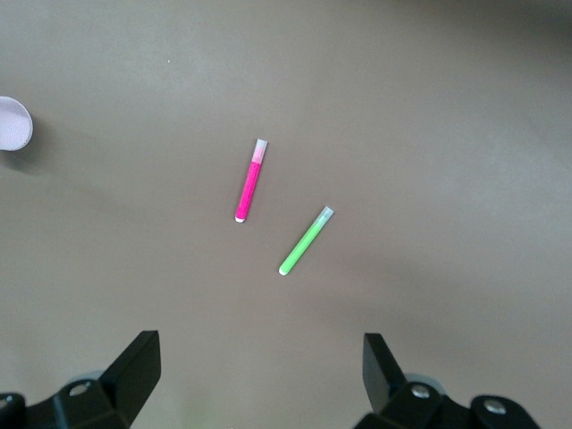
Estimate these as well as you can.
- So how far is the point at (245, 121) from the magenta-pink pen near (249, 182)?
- 3.7 inches.
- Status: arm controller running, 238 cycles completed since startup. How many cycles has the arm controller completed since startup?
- It has completed 238 cycles.
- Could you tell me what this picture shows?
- A pink pen and a green pen lie on a plain grey-beige surface, with a pale round object at the left edge and two black gripper fingers at the bottom.
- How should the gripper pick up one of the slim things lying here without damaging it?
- Gently, around the middle of its barrel.
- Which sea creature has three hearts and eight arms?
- An octopus.
